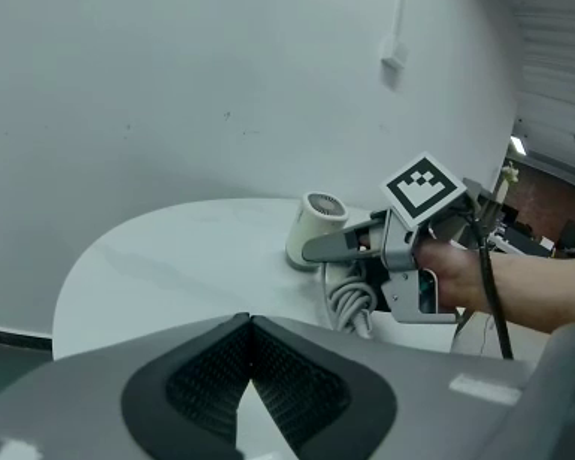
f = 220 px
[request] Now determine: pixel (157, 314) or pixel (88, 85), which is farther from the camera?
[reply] Pixel (88, 85)
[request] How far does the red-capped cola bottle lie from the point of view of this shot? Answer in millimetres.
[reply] Not found
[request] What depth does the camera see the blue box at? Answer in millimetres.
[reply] Not found
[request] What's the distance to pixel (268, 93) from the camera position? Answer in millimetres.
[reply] 562 millimetres
